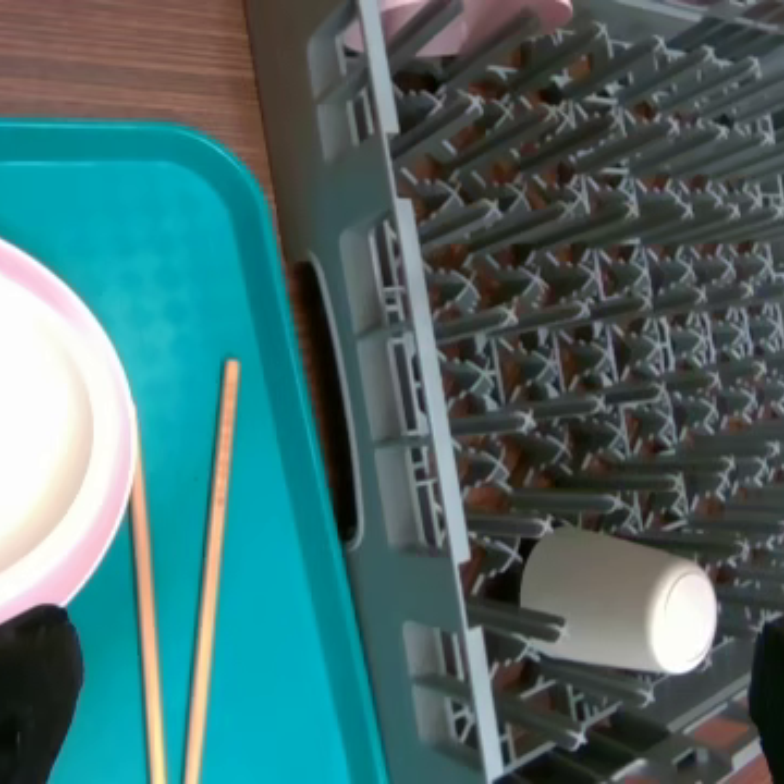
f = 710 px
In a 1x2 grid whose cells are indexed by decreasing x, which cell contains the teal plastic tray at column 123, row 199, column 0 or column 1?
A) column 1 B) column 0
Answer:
A
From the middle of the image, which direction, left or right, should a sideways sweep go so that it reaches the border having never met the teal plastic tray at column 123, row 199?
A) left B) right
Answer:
B
